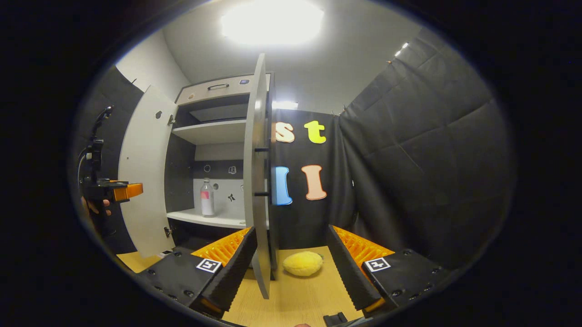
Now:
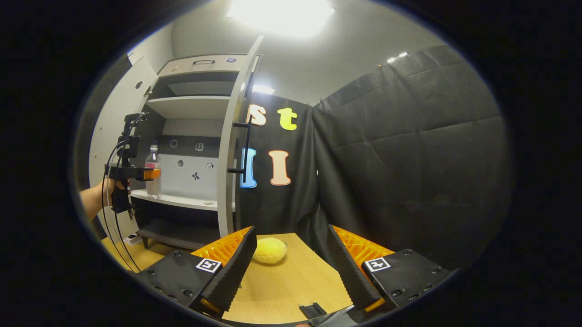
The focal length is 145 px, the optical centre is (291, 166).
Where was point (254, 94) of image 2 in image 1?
[278, 111]
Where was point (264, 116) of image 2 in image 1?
[291, 132]
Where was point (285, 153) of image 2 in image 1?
[318, 167]
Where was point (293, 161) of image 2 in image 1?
[327, 174]
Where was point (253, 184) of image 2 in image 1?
[289, 201]
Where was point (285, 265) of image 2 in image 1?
[320, 278]
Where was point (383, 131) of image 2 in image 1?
[411, 130]
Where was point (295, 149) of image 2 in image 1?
[328, 162]
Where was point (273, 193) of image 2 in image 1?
[309, 208]
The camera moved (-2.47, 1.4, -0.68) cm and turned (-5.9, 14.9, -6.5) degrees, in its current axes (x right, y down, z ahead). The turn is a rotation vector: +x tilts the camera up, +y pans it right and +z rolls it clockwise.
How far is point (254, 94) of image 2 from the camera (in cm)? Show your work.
Match in image 1: (278, 111)
Lens distortion: too large to triangulate
Estimated depth: about 104.8 cm
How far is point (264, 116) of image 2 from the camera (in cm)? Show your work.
Match in image 1: (291, 132)
Lens distortion: too large to triangulate
Estimated depth: about 104.2 cm
